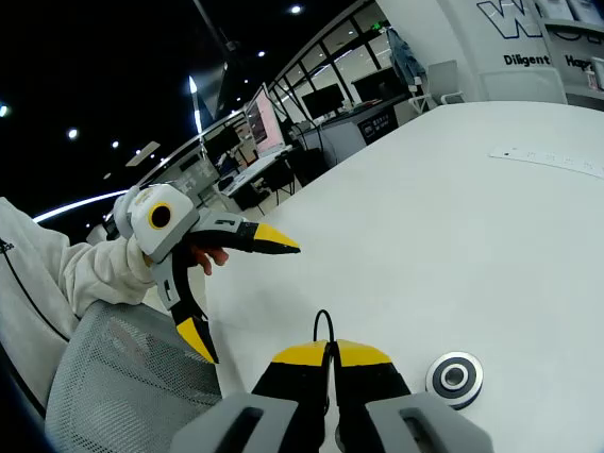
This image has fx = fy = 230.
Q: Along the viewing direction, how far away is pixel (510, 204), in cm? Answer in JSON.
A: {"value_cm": 19.4}
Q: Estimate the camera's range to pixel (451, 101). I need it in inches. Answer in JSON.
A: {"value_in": 54.5}
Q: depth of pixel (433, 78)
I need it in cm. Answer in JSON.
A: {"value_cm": 155.6}
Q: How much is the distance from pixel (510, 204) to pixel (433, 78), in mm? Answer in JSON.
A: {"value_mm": 2200}
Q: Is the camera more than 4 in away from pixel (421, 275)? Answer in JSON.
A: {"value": true}
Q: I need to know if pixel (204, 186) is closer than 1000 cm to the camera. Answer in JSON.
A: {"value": true}
